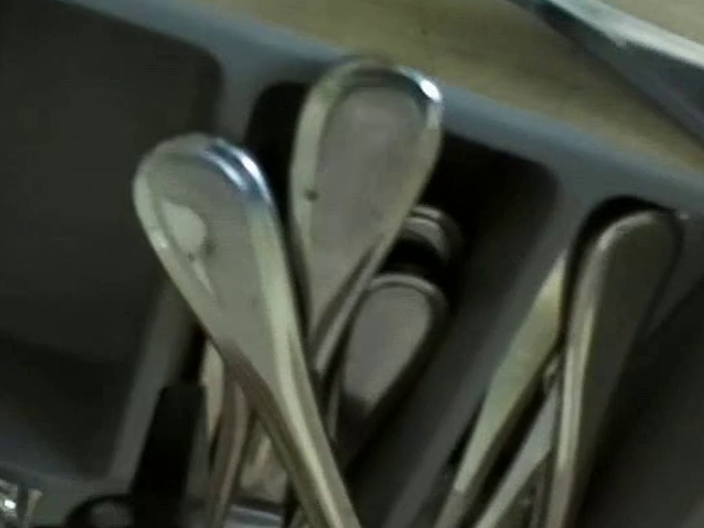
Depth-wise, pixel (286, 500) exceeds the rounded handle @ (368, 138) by 8 cm.
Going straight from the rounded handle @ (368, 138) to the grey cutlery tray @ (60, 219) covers 10 cm.
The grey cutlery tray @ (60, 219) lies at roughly 24 cm from the camera.
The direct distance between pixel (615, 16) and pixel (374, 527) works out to 13 cm.
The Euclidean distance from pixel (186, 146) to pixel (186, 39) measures 2 cm.
